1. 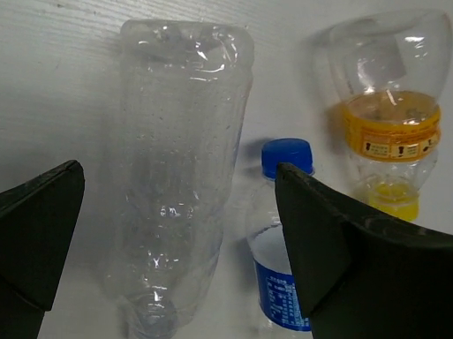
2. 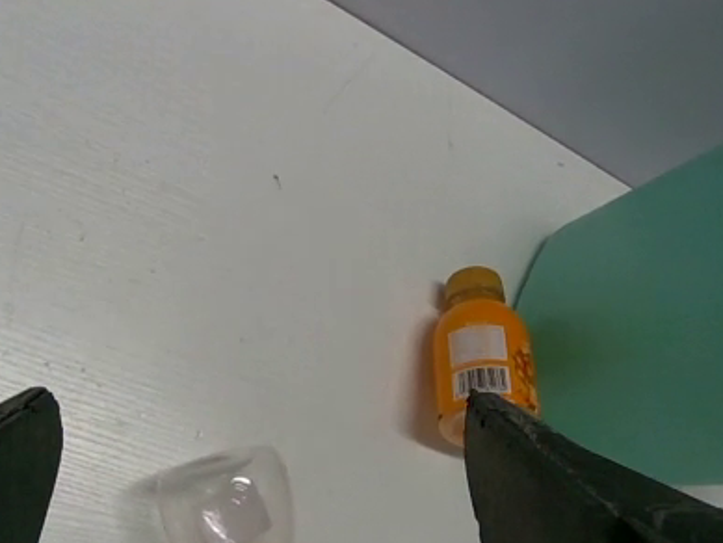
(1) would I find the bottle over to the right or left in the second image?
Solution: left
